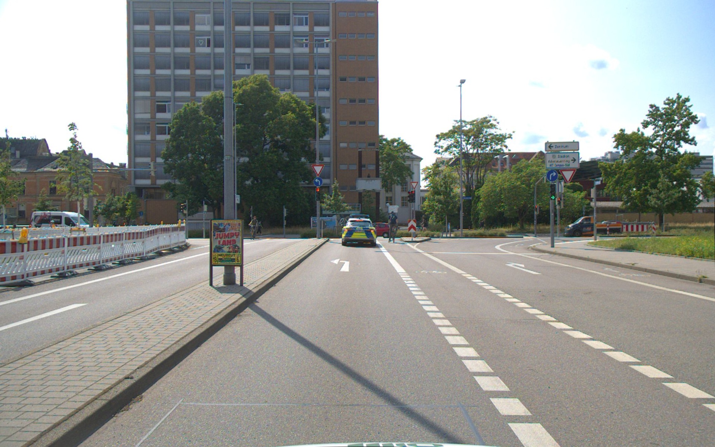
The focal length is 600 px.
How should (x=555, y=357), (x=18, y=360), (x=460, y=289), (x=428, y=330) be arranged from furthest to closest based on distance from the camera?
(x=460, y=289) > (x=428, y=330) > (x=555, y=357) > (x=18, y=360)

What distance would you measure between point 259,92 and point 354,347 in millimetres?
73994

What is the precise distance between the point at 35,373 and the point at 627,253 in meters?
23.4

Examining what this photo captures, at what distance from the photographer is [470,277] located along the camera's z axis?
1600 centimetres

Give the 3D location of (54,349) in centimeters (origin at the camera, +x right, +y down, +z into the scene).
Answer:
(-324, 130, 630)

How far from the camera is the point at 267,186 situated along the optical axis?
7749 cm

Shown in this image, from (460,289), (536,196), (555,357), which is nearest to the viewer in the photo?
(555,357)

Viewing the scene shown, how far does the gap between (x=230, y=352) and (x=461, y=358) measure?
104 inches

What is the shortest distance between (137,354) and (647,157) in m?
74.8

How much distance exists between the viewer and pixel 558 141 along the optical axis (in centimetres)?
3100

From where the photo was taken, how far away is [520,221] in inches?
2839

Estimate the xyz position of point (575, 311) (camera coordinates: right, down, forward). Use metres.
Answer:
(3.68, 1.52, 10.44)

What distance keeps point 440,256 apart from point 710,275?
10.2m

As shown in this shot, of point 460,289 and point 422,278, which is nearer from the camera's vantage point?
point 460,289

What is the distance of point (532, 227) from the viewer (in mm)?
71437

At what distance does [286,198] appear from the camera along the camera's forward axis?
258 feet

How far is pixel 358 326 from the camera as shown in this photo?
8629 millimetres

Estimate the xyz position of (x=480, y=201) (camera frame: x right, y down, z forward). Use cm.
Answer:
(1399, -212, 7154)

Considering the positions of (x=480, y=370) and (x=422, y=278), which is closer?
(x=480, y=370)

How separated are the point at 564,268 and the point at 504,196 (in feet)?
165

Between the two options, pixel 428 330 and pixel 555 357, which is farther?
pixel 428 330

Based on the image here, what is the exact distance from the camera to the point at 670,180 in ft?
230

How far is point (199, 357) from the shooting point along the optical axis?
21.8 ft
